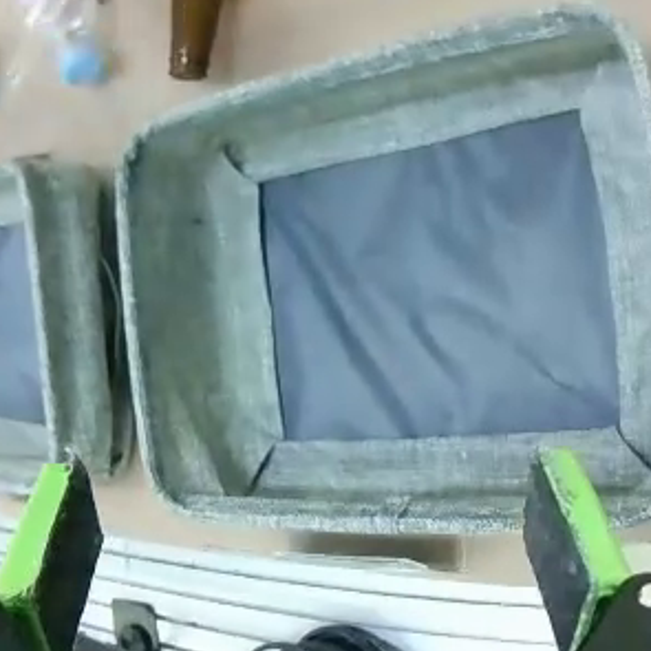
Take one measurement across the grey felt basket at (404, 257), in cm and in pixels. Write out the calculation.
True size ≈ 22.1 cm
Edges: (388, 49), (422, 533)
Size in pixels = √((422 - 388)² + (533 - 49)²) = 485 px
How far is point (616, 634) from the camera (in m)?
0.086
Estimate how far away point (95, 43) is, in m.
0.582
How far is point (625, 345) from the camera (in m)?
0.366
